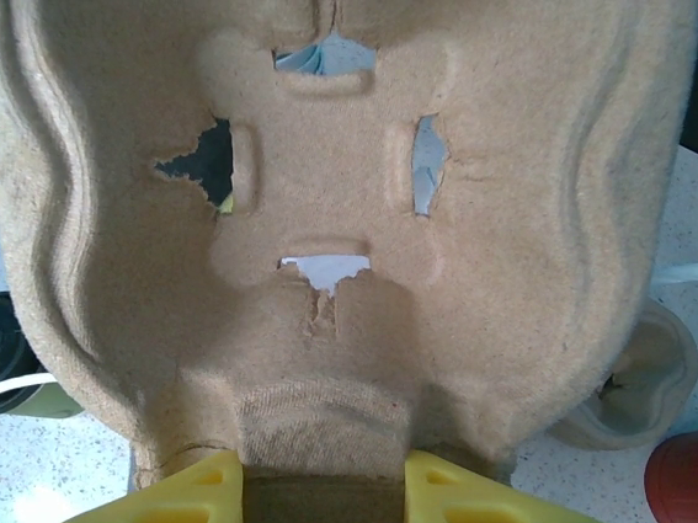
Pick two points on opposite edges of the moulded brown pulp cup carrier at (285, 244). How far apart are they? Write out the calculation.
True span ≈ 10.2 cm
Opposite edges: (1, 244), (655, 244)
Span in pixels = 655 - 1 = 654 px
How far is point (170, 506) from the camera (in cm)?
7.1
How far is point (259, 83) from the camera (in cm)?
9.8
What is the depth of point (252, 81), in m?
0.098
